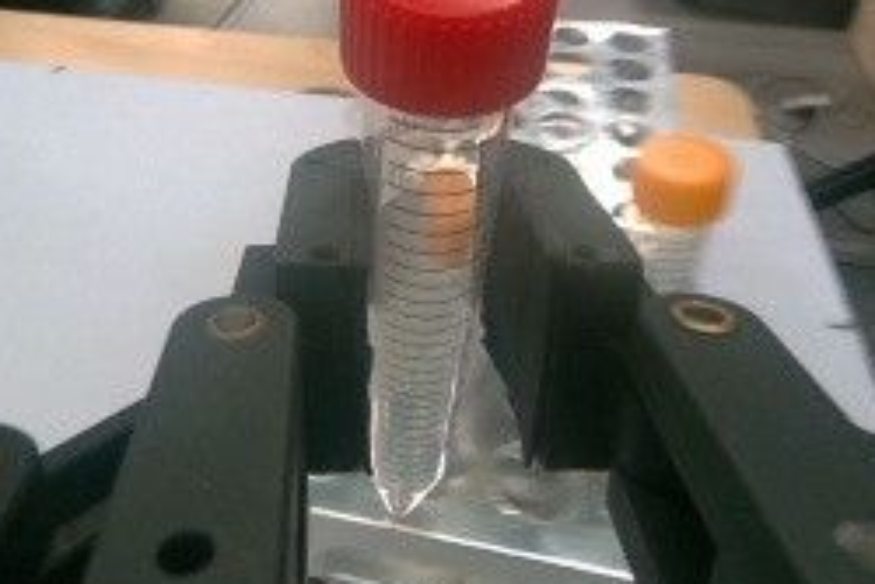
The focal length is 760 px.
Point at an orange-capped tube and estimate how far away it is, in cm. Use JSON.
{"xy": [684, 173], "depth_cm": 15.6}
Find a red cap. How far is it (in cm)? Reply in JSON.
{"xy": [428, 75], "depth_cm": 6.5}
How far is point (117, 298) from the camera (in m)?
0.305
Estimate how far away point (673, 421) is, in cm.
6.5
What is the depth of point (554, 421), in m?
0.083
